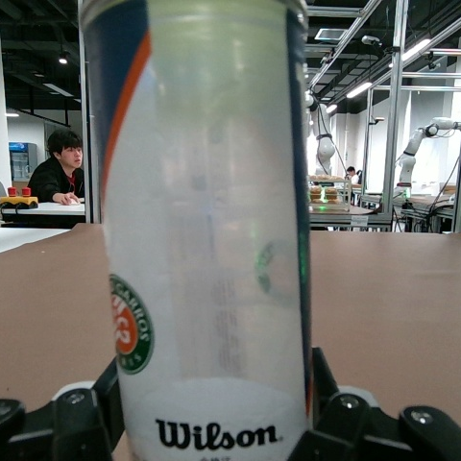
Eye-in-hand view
lateral offset of the can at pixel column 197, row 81 from the gripper fingers (cm)?
0.2cm to the left

What up/down adjustment of the end effector, in its own frame, centers it on the can (cm)?
10.7cm up

